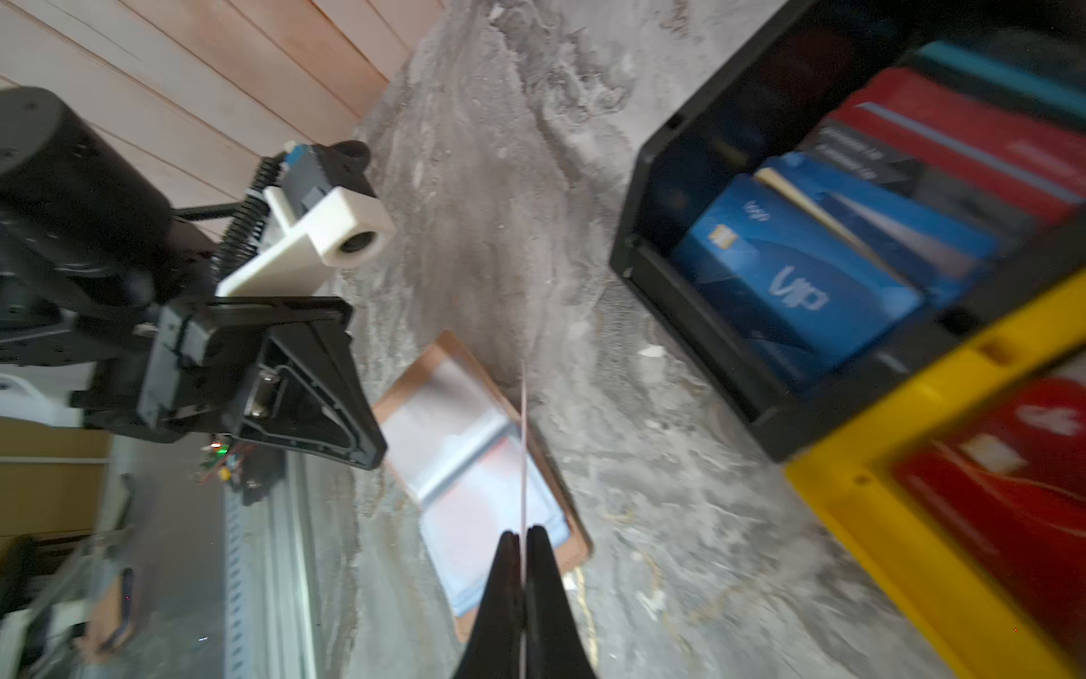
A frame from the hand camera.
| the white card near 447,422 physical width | 6.2cm |
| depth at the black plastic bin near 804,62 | 15.9cm |
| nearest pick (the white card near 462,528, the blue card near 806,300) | the blue card |
